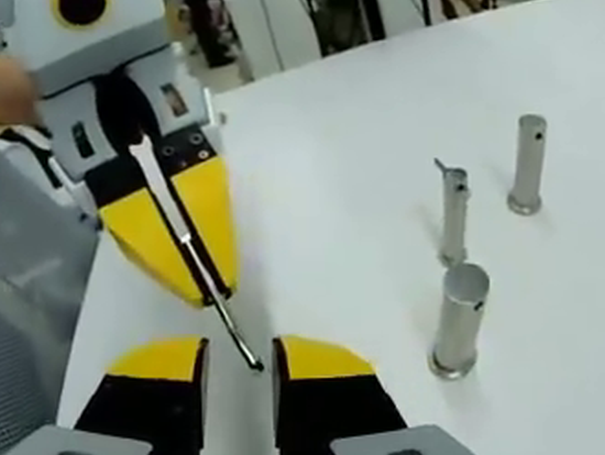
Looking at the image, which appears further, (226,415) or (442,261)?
(442,261)

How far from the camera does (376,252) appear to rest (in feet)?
0.829

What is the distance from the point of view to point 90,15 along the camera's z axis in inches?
5.18

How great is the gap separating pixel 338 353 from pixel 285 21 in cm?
195.2

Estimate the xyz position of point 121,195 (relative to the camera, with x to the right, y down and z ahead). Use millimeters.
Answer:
(-64, -10, 128)

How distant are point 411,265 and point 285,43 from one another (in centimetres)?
185.6

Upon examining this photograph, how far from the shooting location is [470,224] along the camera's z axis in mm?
247

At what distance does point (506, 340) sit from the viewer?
181mm

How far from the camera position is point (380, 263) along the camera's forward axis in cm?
24.5

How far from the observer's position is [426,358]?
18.9 cm

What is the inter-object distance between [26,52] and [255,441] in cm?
21.7

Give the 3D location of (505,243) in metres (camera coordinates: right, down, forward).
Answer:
(0.132, 0.015, 0.227)

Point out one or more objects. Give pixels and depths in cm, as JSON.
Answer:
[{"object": "held cotter pin", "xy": [211, 292], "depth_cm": 12.0}]

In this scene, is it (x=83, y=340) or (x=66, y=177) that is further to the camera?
(x=83, y=340)

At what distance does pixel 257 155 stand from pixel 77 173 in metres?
0.260

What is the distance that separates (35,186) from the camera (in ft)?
0.994

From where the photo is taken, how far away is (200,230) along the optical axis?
0.405ft

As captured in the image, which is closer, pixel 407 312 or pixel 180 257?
pixel 180 257
